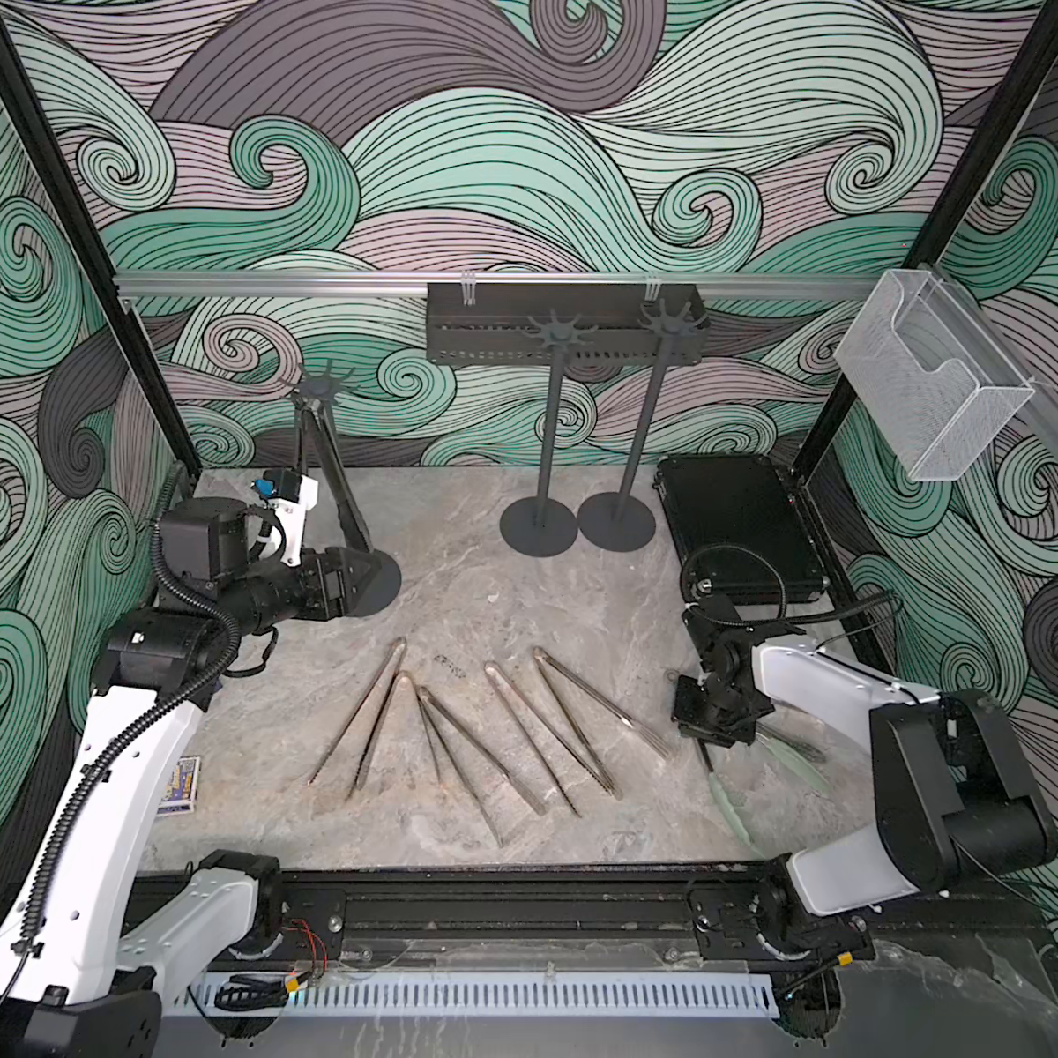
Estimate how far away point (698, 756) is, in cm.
87.7
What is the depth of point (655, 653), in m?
0.99
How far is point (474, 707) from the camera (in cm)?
93.3
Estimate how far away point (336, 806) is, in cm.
84.3
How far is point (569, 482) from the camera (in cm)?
123.7
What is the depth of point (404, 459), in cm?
125.5
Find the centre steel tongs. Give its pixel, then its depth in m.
(452, 742), 0.897 m
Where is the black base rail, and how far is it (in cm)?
(740, 910), 75.0 cm
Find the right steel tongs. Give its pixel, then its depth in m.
(496, 692), 0.941 m
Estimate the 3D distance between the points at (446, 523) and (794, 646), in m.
0.65
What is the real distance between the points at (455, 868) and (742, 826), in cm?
36.1
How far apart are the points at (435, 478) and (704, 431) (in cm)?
52.1
